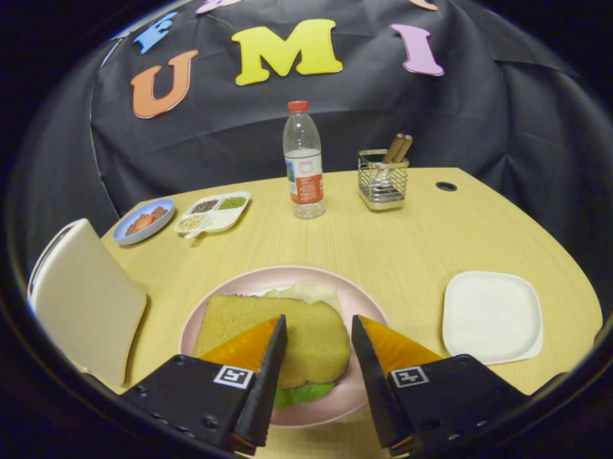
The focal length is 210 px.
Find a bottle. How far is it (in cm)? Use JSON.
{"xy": [302, 141], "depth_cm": 31.2}
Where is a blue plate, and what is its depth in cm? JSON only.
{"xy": [158, 225], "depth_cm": 38.0}
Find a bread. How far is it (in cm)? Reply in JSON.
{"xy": [317, 355], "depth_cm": 13.0}
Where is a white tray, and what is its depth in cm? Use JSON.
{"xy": [220, 219], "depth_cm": 39.9}
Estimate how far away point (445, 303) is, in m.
0.194
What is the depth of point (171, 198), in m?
0.576
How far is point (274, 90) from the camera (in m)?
0.544
